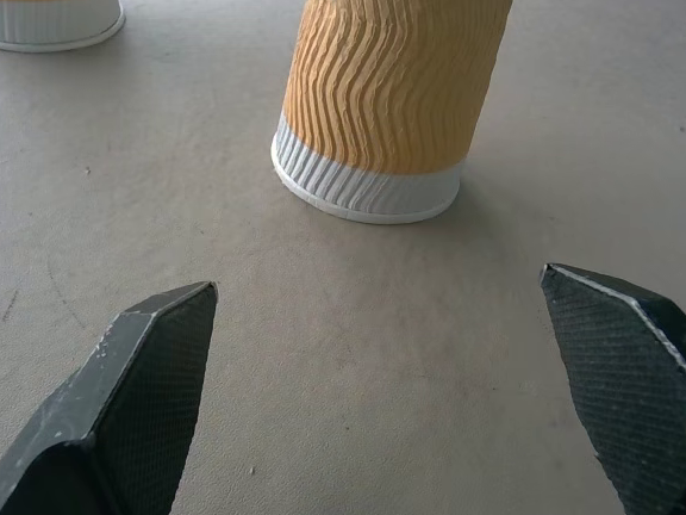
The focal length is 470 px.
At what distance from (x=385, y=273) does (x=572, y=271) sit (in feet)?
0.201

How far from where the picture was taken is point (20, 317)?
119mm

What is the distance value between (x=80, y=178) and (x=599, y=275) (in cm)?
15.3

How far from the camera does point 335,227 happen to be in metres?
0.157

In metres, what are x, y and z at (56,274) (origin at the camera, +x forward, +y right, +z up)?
(0.129, -0.079, -0.005)

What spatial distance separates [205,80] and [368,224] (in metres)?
0.100

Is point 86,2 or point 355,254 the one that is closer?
point 355,254

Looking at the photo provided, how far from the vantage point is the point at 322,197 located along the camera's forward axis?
0.163 metres

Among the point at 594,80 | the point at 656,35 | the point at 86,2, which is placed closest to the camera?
the point at 86,2

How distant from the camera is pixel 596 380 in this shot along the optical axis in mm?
81

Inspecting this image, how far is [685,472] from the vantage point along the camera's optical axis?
6.1 centimetres

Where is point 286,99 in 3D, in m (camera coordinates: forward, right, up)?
(0.167, -0.020, 0.056)

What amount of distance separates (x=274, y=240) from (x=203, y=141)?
55 millimetres

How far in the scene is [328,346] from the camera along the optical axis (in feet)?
0.413

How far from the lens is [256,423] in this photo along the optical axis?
0.109m

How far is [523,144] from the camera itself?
20.7 cm

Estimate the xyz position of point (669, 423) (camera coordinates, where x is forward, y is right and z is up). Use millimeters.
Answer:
(64, 45, -23)

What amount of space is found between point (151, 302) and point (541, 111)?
0.693 feet

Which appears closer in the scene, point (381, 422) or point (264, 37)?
point (381, 422)

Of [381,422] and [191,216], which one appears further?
[191,216]

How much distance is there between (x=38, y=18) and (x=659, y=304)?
0.231 meters

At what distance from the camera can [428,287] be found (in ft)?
0.478

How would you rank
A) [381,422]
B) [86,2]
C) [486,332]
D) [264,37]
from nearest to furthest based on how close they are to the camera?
[381,422] → [486,332] → [86,2] → [264,37]
